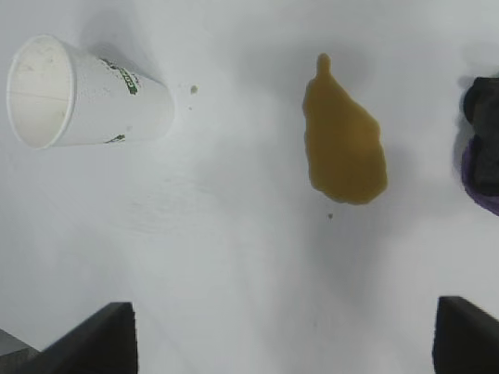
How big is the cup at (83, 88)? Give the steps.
Real span: about 12.0 cm
Opposite edges: (6, 94), (158, 83)
Apparent span = sqrt((158 - 6)^2 + (94 - 83)^2) = 152 px
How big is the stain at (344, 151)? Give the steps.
Real span: about 9.2 cm
Opposite edges: (336, 81), (351, 203)
Apparent span = sqrt((351 - 336)^2 + (203 - 81)^2) = 123 px
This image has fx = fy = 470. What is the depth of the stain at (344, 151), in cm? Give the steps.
Depth = focal length * real span / apparent span = 470 * 9.2 / 123 = 35.2 cm
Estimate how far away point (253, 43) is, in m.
0.391
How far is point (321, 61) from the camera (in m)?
0.359
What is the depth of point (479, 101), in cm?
27.5
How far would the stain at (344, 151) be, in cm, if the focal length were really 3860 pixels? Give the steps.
Depth = focal length * real span / apparent span = 3860 * 9.2 / 123 = 288.7 cm
